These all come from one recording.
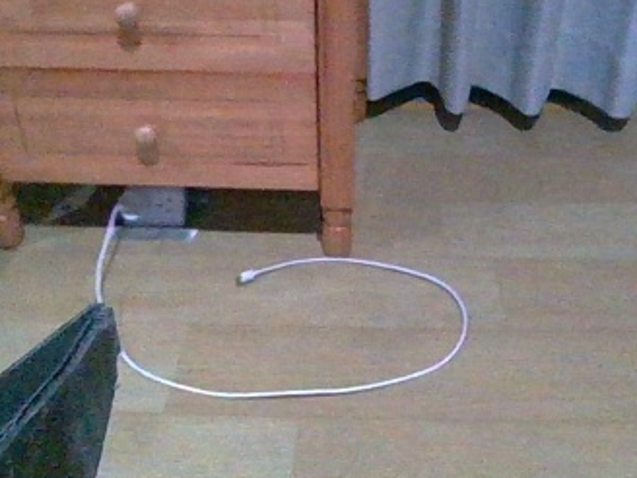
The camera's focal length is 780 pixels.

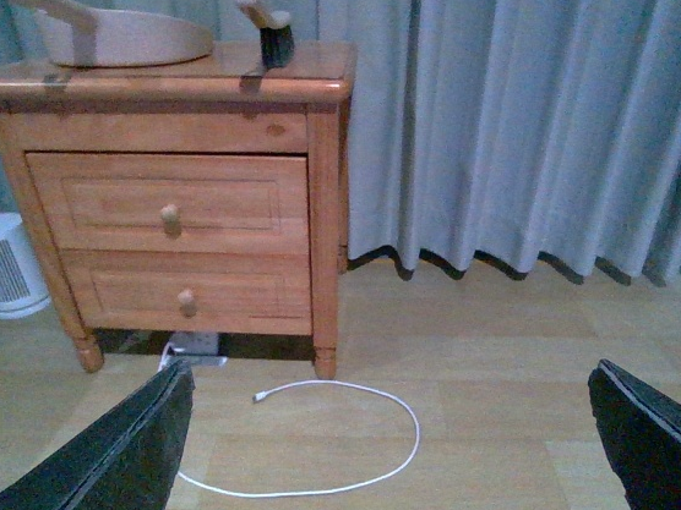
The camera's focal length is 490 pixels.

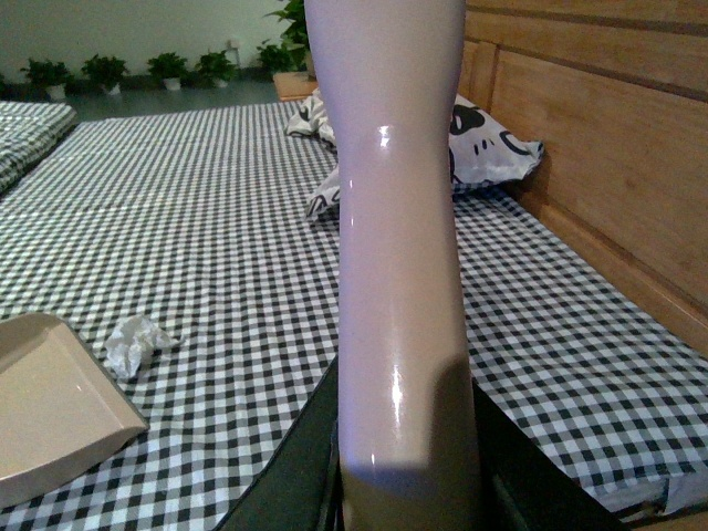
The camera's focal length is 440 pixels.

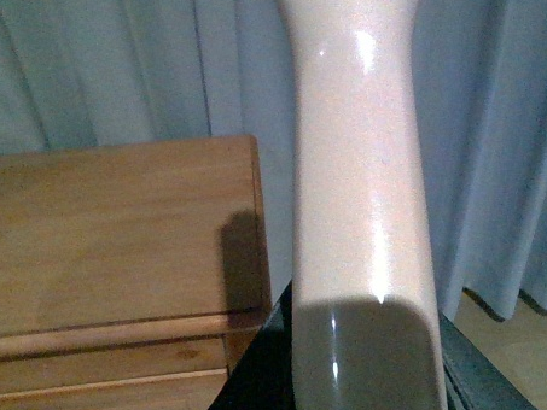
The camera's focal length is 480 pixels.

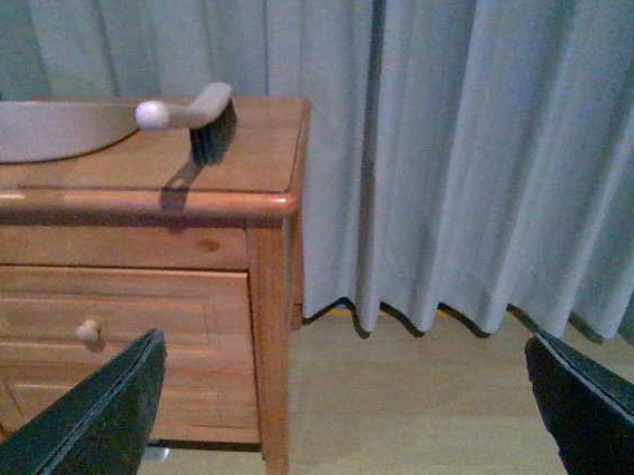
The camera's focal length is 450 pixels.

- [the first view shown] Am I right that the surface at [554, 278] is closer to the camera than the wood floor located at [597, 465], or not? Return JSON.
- {"estimate": false}
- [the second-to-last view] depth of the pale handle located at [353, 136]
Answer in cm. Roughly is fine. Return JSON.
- {"estimate_cm": 8}
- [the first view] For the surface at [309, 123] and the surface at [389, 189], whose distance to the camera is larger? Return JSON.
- {"estimate": "surface at [389, 189]"}
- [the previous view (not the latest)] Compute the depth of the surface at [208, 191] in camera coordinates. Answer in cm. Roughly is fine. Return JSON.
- {"estimate_cm": 69}
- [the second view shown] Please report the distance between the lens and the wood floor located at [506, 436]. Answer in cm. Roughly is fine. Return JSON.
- {"estimate_cm": 76}
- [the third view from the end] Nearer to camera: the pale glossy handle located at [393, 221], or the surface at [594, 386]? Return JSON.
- {"estimate": "pale glossy handle located at [393, 221]"}
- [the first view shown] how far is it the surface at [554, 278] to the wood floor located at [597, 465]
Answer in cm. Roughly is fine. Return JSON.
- {"estimate_cm": 28}
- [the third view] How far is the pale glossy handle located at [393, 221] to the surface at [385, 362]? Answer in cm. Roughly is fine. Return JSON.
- {"estimate_cm": 3}
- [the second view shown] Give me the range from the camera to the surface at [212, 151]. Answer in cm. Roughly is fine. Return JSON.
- {"estimate_cm": 66}
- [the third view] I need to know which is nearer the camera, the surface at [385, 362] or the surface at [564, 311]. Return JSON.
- {"estimate": "surface at [385, 362]"}
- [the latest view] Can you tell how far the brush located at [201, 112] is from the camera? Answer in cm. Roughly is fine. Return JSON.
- {"estimate_cm": 44}
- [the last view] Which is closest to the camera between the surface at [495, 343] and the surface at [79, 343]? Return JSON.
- {"estimate": "surface at [79, 343]"}
